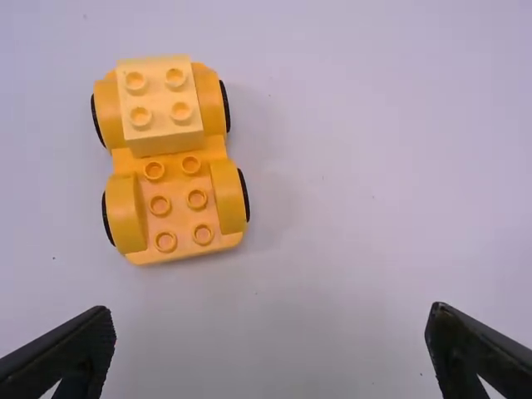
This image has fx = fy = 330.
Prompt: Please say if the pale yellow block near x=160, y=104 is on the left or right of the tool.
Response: Looks like left.

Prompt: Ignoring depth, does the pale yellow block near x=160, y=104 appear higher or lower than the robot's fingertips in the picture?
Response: The pale yellow block near x=160, y=104 is higher in the picture.

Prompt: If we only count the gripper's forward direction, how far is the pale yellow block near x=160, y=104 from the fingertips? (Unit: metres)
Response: About 0.071m along the axis.

